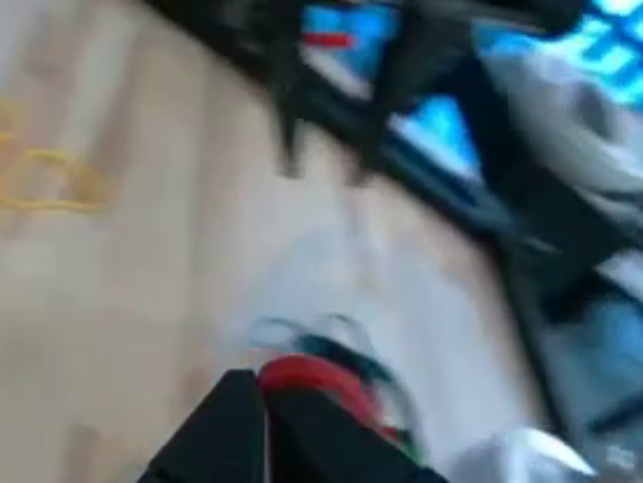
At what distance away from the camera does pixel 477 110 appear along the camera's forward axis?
4.946ft

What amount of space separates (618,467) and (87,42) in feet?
1.417

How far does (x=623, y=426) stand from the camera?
6.135 ft

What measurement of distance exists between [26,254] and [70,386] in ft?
0.233

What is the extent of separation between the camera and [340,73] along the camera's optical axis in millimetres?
792

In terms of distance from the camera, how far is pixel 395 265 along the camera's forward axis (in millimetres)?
628

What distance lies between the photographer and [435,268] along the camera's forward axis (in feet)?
2.244

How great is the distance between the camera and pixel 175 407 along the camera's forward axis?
348 mm

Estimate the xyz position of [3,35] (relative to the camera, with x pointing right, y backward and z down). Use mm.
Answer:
(-191, -439, -124)

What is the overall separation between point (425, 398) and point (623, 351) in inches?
123.47

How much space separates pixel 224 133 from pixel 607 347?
3.152 meters

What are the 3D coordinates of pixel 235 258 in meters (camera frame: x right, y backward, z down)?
(-0.054, -0.467, 0.011)

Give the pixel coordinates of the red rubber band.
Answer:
(326, 386)

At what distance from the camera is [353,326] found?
0.520 metres

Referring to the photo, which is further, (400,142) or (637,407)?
(637,407)

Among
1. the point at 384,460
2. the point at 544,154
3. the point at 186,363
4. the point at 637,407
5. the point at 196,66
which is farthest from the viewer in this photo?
the point at 637,407

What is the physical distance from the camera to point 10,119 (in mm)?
392

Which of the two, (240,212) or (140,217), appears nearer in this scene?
(140,217)
